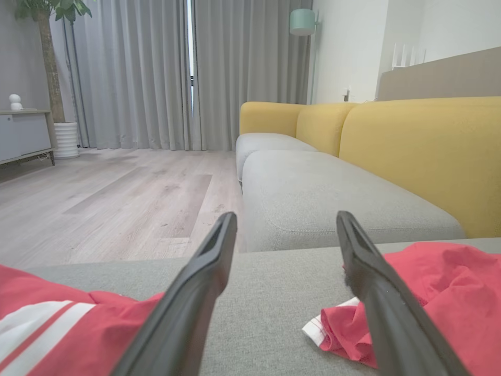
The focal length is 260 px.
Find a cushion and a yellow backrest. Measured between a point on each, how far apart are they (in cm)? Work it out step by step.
Cushion: at (302, 186), depth ≈ 80.5 cm
Yellow backrest: at (494, 155), depth ≈ 65.6 cm
Difference across the image ≈ 50.3 cm
Depth difference = 80.5 − 65.6 = 14.9 cm
Total distance = √(difference across the image² + depth difference²) = √(50.3² + 14.9²) = 52.5 cm
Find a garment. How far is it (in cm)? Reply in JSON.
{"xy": [35, 327], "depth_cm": 13.7}
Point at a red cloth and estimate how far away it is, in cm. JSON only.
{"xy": [499, 311], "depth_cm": 25.4}
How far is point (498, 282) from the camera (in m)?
0.284
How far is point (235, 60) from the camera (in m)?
3.170
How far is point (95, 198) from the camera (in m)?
1.571
